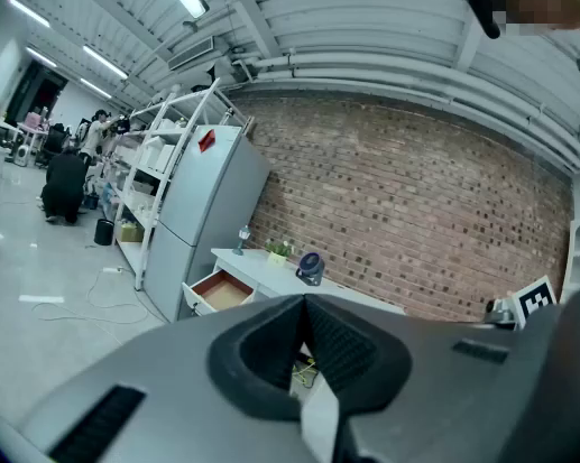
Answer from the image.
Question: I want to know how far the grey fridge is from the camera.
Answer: Around 102 cm

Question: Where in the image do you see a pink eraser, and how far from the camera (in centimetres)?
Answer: Not in the image

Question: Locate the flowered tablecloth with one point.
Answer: Not in the image

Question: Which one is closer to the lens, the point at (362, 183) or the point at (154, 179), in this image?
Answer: The point at (362, 183)

